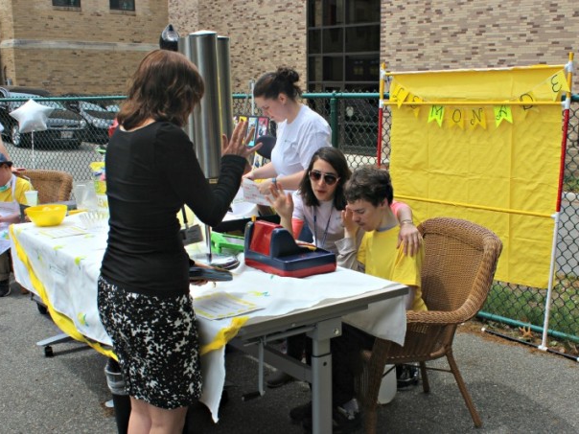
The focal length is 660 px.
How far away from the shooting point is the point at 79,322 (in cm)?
334

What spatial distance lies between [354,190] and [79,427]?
1.95 m

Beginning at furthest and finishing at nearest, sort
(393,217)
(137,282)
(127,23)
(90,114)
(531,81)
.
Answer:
(127,23) → (90,114) → (531,81) → (393,217) → (137,282)

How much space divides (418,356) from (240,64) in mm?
18509

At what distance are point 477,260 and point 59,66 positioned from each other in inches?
1021

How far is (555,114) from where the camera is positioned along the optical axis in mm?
4074

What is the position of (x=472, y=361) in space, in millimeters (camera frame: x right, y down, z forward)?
(1170, 928, 4224)

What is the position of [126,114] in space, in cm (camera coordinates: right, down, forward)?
(-58, -36, 230)

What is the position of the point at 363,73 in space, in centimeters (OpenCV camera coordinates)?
(203, -394, 1798)

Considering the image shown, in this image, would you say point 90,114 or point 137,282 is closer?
point 137,282

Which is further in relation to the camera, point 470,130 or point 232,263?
point 470,130

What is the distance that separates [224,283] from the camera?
9.50ft

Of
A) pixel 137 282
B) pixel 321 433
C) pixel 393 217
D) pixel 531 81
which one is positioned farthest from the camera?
pixel 531 81

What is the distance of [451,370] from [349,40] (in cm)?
1587

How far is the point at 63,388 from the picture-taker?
13.0 ft

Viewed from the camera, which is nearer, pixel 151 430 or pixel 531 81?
pixel 151 430

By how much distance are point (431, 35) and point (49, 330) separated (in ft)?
41.0

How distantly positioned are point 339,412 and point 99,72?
26441 mm

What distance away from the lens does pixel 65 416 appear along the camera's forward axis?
363cm

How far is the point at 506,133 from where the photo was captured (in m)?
4.31

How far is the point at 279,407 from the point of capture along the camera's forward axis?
145 inches

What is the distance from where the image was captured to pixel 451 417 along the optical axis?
3.53 m

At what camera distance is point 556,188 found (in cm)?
412
